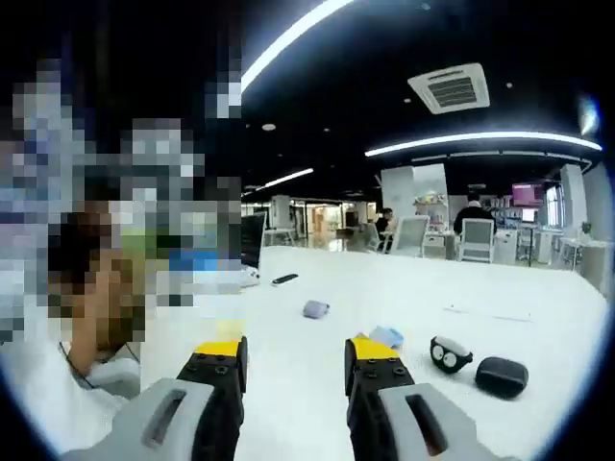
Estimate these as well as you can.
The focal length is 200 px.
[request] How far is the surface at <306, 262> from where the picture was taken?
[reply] approximately 106.4 cm
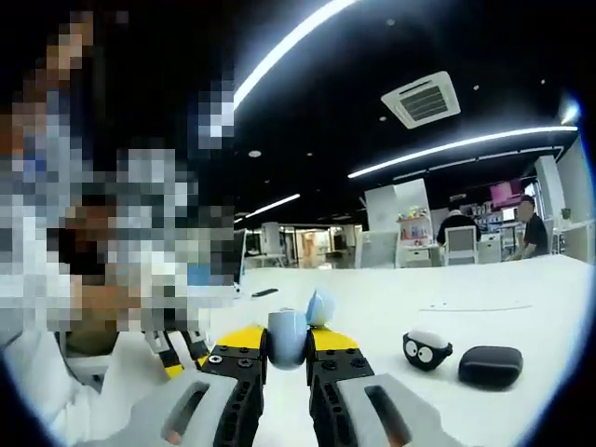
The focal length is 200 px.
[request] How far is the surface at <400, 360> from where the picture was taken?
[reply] approximately 19.5 cm
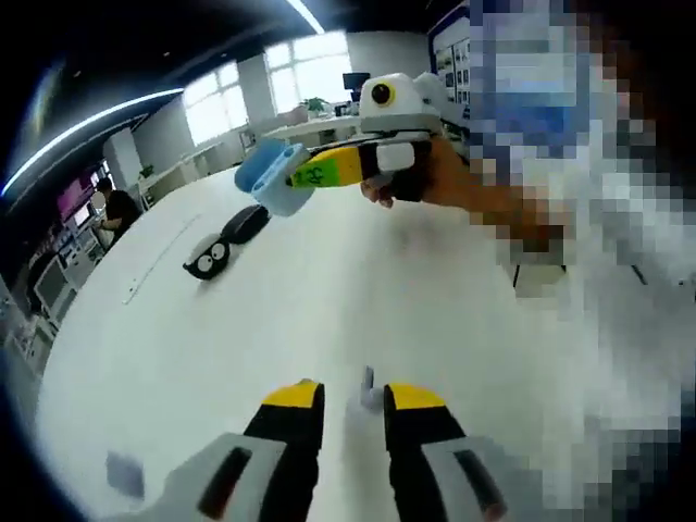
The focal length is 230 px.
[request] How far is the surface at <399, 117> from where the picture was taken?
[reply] approximately 17.6 cm
